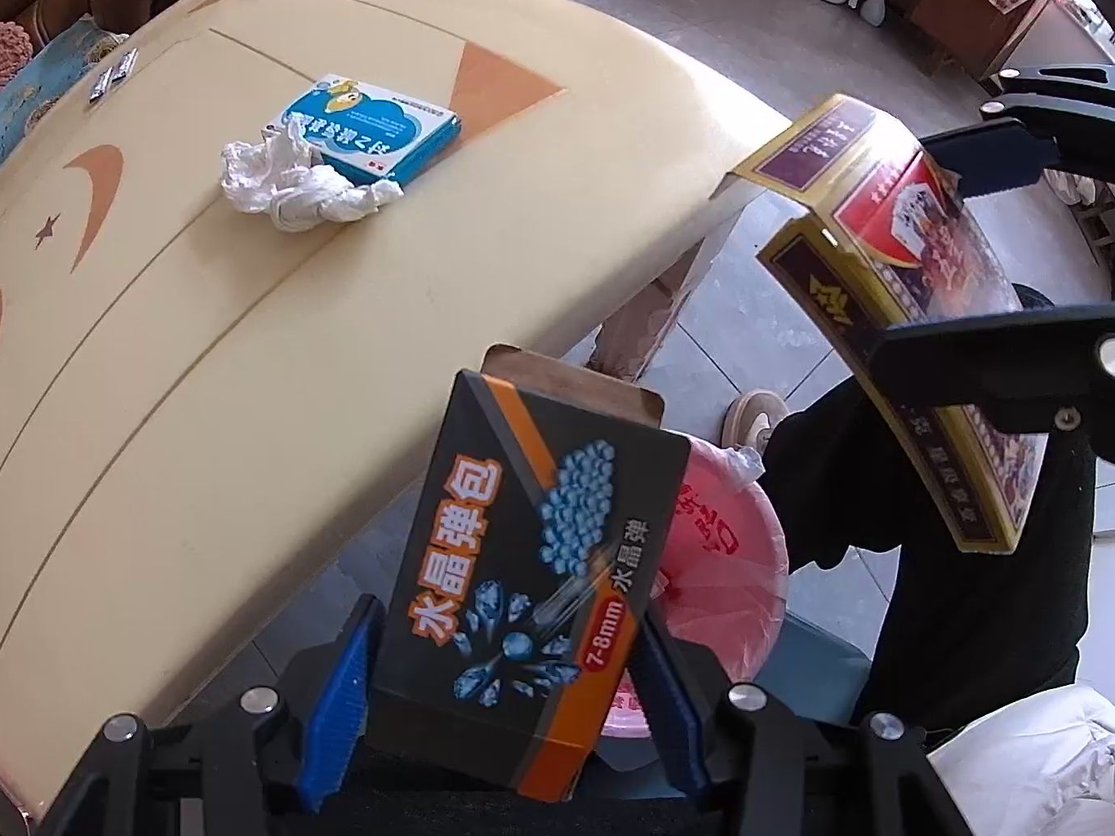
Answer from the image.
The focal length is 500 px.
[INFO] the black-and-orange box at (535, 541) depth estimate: 9.8 cm
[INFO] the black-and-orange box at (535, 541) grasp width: 4.9 cm
